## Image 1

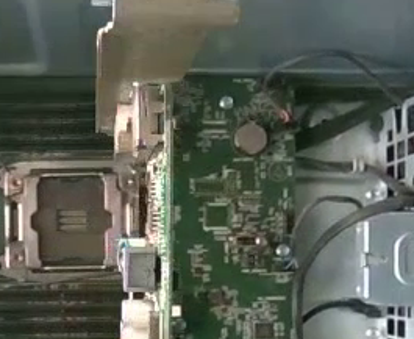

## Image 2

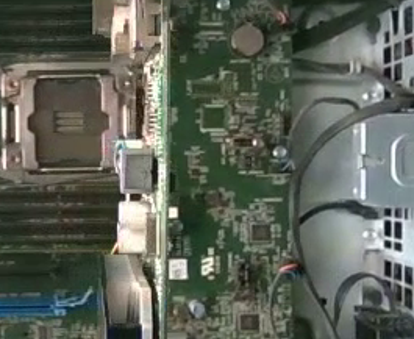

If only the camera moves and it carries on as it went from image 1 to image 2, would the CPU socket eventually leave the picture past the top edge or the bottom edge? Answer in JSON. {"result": "the top edge"}
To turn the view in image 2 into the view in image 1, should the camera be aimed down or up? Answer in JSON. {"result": "up"}
